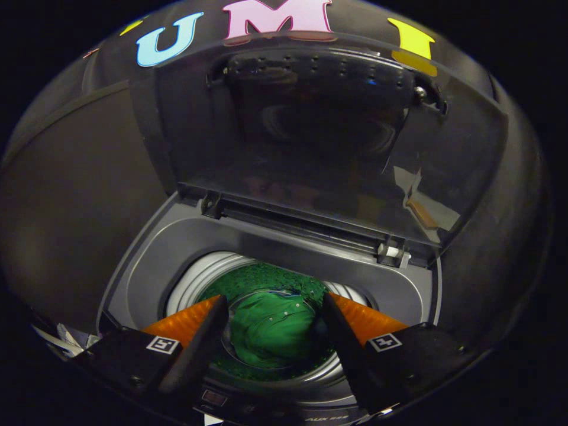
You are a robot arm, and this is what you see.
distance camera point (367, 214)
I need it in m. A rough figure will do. 0.22
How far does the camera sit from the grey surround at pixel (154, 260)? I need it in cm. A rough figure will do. 22
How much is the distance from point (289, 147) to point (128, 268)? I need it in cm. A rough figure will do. 29
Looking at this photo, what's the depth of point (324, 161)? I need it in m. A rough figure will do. 0.19
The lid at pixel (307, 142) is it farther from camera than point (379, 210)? no
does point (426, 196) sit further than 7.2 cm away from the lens yes
